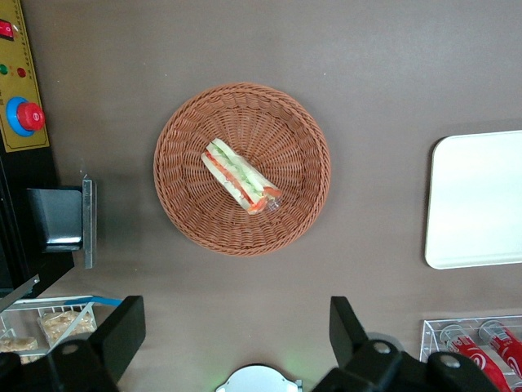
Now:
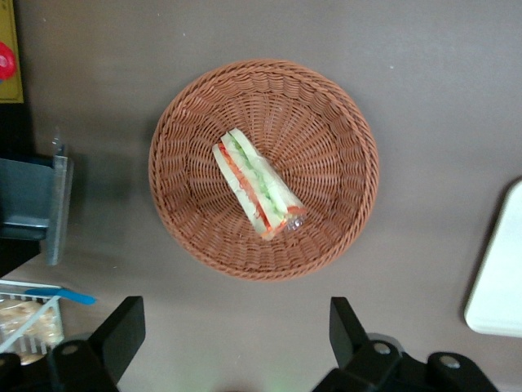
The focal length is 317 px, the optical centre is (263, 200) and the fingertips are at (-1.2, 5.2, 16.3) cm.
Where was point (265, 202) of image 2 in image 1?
[246, 186]
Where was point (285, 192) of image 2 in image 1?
[261, 178]
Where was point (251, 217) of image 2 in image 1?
[238, 199]
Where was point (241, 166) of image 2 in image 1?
[225, 164]
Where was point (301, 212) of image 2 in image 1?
[278, 194]
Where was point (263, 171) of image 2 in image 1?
[241, 165]
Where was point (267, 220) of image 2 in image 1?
[250, 199]
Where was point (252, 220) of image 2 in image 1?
[239, 201]
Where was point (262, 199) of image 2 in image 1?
[243, 185]
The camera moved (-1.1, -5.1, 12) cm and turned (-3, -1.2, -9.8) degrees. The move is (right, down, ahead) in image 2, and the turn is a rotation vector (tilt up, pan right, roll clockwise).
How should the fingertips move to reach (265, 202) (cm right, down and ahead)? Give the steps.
Same point in image 1: (246, 186)
Lens distortion: small
With the camera's turn undone = (246, 186) rotated by (3, 1.2, 9.8) degrees = (257, 167)
Disparity in y = 167 − 202 = -35 px
Pixels from centre = 167 − 200 = -33 px
Depth = (focal length × move down − pixels from centre × move ahead) / disparity = (317 × (-5.1) − (-33) × 12) / (-35) = (-1616.7 − (-396)) / (-35) = -1220.7 / (-35) = 34.9 cm
Right of the camera = (x − centre x) × depth / focal length = (265 − 263) × 34.9 / 317 = 0.2 cm
Down from the camera = (y − centre y) × depth / focal length = (202 − 200) × 34.9 / 317 = 0.2 cm
Offset = (right, down, depth) − fingertips = (0.2, 0.2, 34.9) − (-1.2, 5.2, 16.3) = (1.4, -5.0, 18.6) cm
Between the fingers? no
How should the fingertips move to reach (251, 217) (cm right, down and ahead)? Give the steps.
Same point in image 1: (238, 199)
Lens distortion: small
With the camera's turn undone = (238, 199) rotated by (3, 1.2, 9.8) degrees = (247, 179)
Disparity in y = 179 − 217 = -38 px
Pixels from centre = 179 − 200 = -21 px
Depth = (focal length × move down − pixels from centre × move ahead) / disparity = (317 × (-5.1) − (-21) × 12) / (-38) = (-1616.7 − (-252)) / (-38) = -1364.7 / (-38) = 35.9 cm
Right of the camera = (x − centre x) × depth / focal length = (251 − 263) × 35.9 / 317 = -1.4 cm
Down from the camera = (y − centre y) × depth / focal length = (217 − 200) × 35.9 / 317 = 1.9 cm
Offset = (right, down, depth) − fingertips = (-1.4, 1.9, 35.9) − (-1.2, 5.2, 16.3) = (-0.2, -3.3, 19.6) cm
Between the fingers? no
